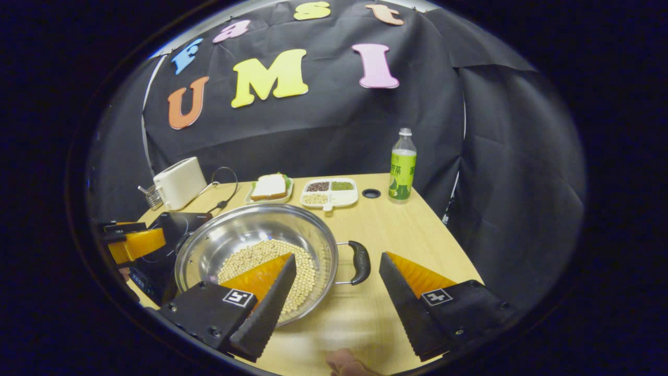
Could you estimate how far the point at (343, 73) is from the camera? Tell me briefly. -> Maybe 53.4 cm.
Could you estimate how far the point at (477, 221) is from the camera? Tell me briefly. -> Maybe 57.6 cm.
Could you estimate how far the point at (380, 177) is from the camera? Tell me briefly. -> Maybe 58.9 cm.
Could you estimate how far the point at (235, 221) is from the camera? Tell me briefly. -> Maybe 30.0 cm.
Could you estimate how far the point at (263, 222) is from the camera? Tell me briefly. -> Maybe 31.9 cm.
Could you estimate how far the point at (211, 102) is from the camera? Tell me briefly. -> Maybe 52.1 cm.
